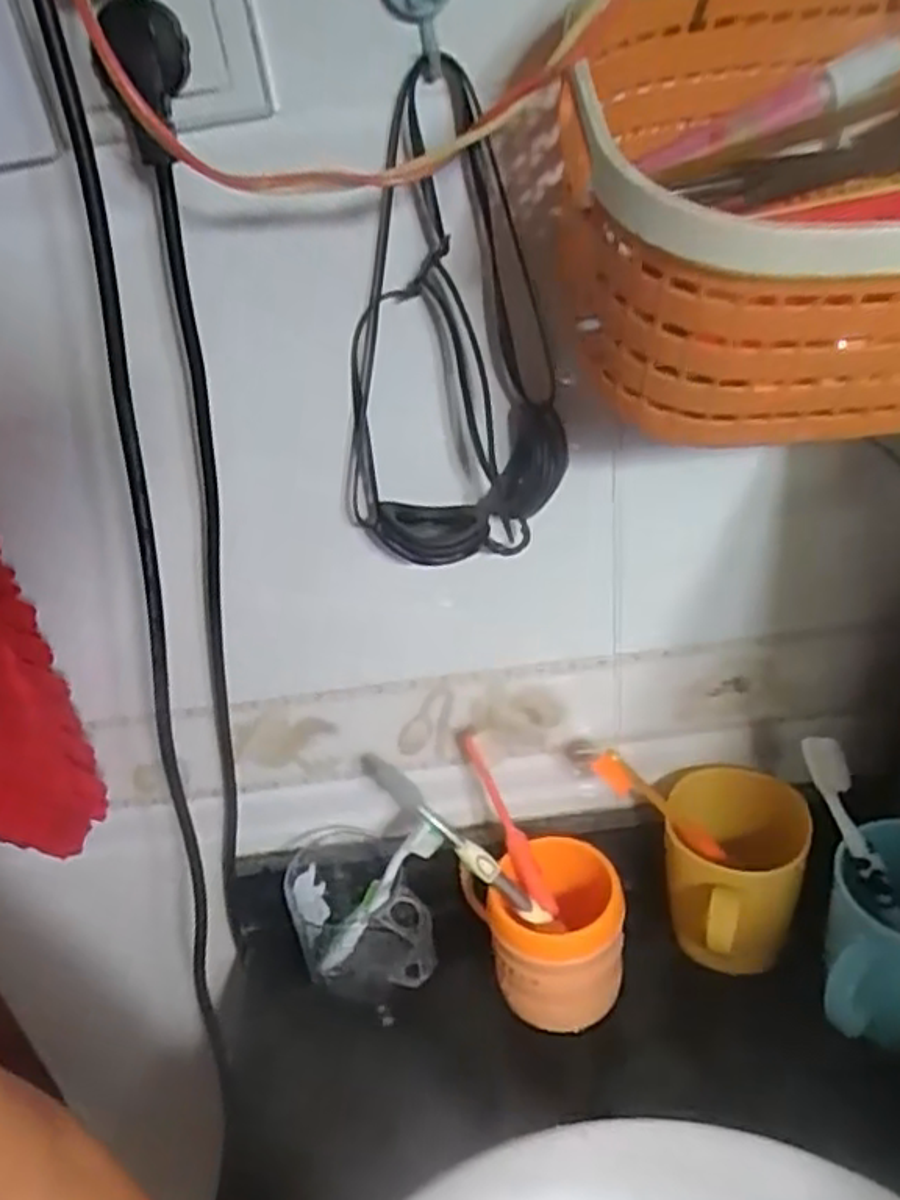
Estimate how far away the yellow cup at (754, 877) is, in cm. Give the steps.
Edges: (738, 766), (738, 976)
Physical size ≈ 12.7 cm
Apparent size = 976 - 766 = 210 px
Focal length ≈ 920 px
Distance from the camera = focal length · physical size / apparent size = 920 · 12.7 / 210 = 55.6 cm
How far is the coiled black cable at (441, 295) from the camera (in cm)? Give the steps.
Edges: (453, 57), (453, 565)
Physical size ≈ 23.1 cm
Apparent size = 565 - 57 = 508 px
Distance from the camera = focal length · physical size / apparent size = 920 · 23.1 / 508 = 41.8 cm
